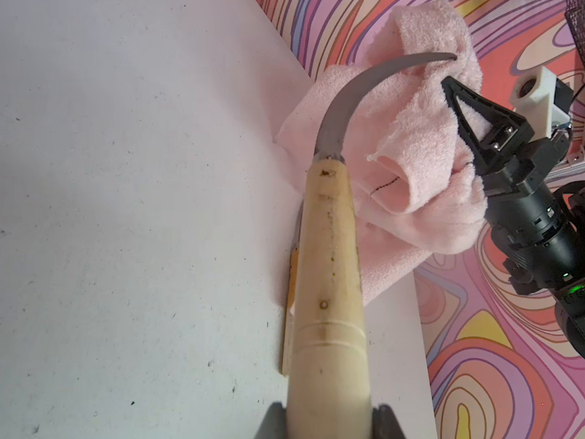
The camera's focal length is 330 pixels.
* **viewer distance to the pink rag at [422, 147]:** 0.25 m.
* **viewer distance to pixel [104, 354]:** 0.20 m.
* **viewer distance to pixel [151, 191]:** 0.25 m.
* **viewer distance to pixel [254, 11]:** 0.46 m.
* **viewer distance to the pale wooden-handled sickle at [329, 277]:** 0.11 m.
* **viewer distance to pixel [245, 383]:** 0.27 m.
